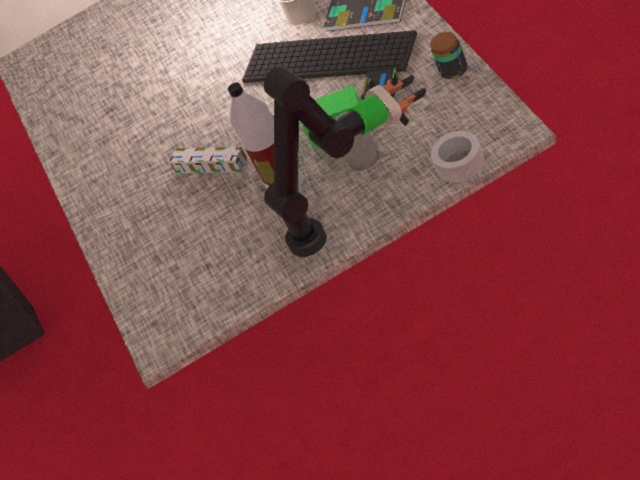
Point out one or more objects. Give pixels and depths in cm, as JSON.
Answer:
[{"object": "jar", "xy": [448, 55], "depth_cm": 325.4}, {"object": "box", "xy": [208, 160], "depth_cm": 336.2}]

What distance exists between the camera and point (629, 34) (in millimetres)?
4133

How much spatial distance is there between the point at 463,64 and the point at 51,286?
5.264 feet

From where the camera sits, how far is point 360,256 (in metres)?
3.08

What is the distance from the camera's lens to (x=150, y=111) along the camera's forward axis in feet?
11.89

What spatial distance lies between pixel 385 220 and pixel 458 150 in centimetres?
23.1

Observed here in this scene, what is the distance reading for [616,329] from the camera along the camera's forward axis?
3486mm

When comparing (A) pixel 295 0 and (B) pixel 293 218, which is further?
(A) pixel 295 0

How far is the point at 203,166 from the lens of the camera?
3.38 m

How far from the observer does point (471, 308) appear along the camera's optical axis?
3.68 meters

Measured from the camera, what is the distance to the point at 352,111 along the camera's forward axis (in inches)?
117.60

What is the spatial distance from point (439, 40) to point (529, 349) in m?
0.81

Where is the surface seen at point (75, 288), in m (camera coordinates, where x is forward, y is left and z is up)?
(4.247, 0.725, -0.144)

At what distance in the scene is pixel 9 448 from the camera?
3923 mm

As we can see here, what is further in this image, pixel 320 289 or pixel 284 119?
pixel 320 289

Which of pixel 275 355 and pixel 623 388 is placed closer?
pixel 623 388

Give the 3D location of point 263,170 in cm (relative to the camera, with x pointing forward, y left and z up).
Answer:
(319.4, 12.6, 15.5)

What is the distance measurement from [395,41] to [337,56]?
14.8 centimetres
